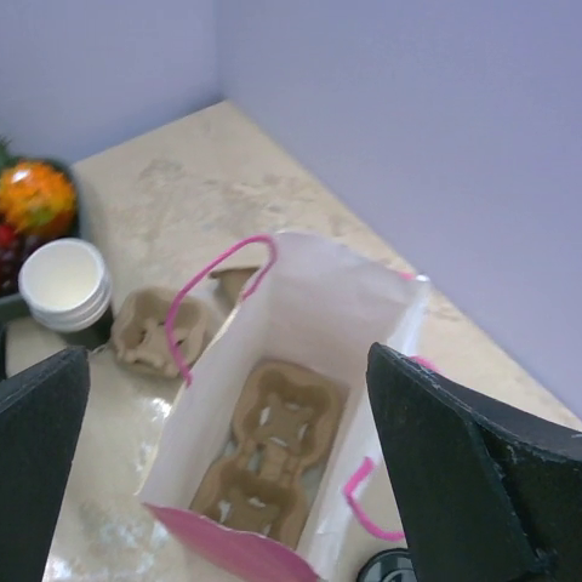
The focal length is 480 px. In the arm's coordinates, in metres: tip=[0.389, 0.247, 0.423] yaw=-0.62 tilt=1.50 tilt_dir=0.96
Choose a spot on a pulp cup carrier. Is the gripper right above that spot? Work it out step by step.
Pulp cup carrier: at (272, 449)
Where the gripper would land: (234, 550)
Offset right in the picture ≈ 0.040 m
Offset up in the picture ≈ 0.091 m
Picture right, in the arm's axes = (cos(yaw), sin(yaw)) = (cos(-0.62), sin(-0.62)) = (0.814, -0.581)
Picture up, in the arm's axes = (-sin(yaw), cos(yaw)) = (0.581, 0.814)
Move = offset right × picture right + offset up × picture up = 0.040 × (0.814, -0.581) + 0.091 × (0.581, 0.814) = (0.085, 0.051) m
New position = tip + move = (0.389, 0.247) + (0.085, 0.051) = (0.474, 0.298) m
Distance to move = √(0.085² + 0.051²) = 0.099 m
Lined up (within 0.02 m)? 0.099 ≥ 0.02, so no
